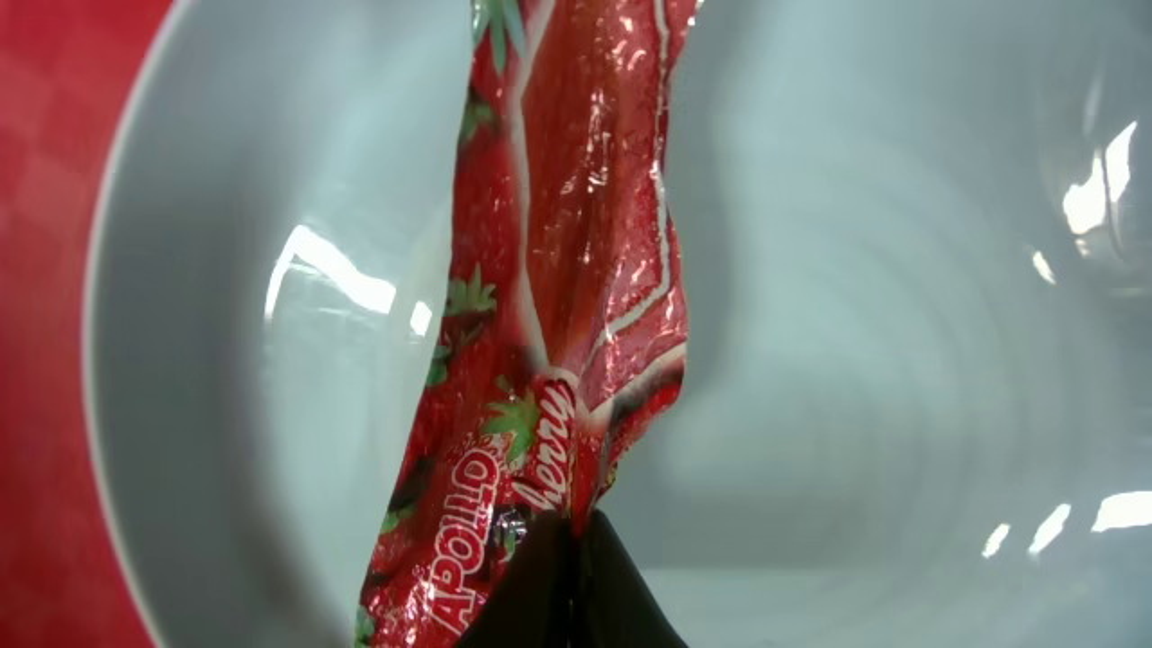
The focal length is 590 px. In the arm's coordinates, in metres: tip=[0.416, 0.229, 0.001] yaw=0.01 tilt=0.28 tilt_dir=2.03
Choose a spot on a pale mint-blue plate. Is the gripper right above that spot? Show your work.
Pale mint-blue plate: at (864, 324)
Going straight down, the gripper lands at: (572, 524)
Gap right in the image ≈ 0.042 m
Gap up in the image ≈ 0.037 m
Image right, in the arm's axes = (cos(yaw), sin(yaw)) = (cos(0.01), sin(0.01)) = (1.000, 0.010)
Image up, in the arm's axes = (-sin(yaw), cos(yaw)) = (-0.010, 1.000)
Move = gap right * image right + gap up * image up = 0.042 * (1.000, 0.010) + 0.037 * (-0.010, 1.000) = (0.042, 0.037) m
Target = tip + move = (0.416, 0.229) + (0.042, 0.037) = (0.458, 0.266) m
Distance to move = sqrt(0.042^2 + 0.037^2) = 0.056 m
Lined up (within 0.02 m)? 0.056 >= 0.02, so no
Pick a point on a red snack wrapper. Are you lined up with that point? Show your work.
Red snack wrapper: at (560, 324)
Going straight down, the gripper lands at: (572, 524)
Gap right in the image ≈ -0.002 m
Gap up in the image ≈ 0.037 m
Image right, in the arm's axes = (cos(yaw), sin(yaw)) = (cos(0.01), sin(0.01)) = (1.000, 0.010)
Image up, in the arm's axes = (-sin(yaw), cos(yaw)) = (-0.010, 1.000)
Move = gap right * image right + gap up * image up = -0.002 * (1.000, 0.010) + 0.037 * (-0.010, 1.000) = (-0.002, 0.037) m
Target = tip + move = (0.416, 0.229) + (-0.002, 0.037) = (0.414, 0.266) m
Distance to move = sqrt((-0.002)^2 + 0.037^2) = 0.037 m
Lined up (within 0.02 m)? 0.037 >= 0.02, so no
